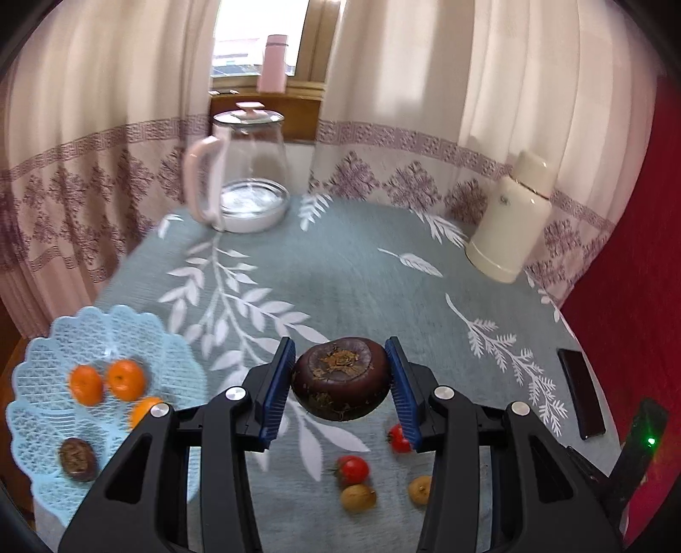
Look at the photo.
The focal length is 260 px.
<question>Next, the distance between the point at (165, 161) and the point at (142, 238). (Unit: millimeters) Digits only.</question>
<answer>250</answer>
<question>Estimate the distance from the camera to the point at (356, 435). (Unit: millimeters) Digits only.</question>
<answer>202</answer>
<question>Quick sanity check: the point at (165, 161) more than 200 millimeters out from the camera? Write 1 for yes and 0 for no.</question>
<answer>1</answer>
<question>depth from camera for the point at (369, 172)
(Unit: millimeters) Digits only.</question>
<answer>582</answer>
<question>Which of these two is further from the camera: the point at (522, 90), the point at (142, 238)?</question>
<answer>point at (142, 238)</answer>
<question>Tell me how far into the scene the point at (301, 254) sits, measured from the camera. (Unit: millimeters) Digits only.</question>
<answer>386</answer>
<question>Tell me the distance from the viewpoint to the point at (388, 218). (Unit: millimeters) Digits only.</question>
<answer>525</answer>
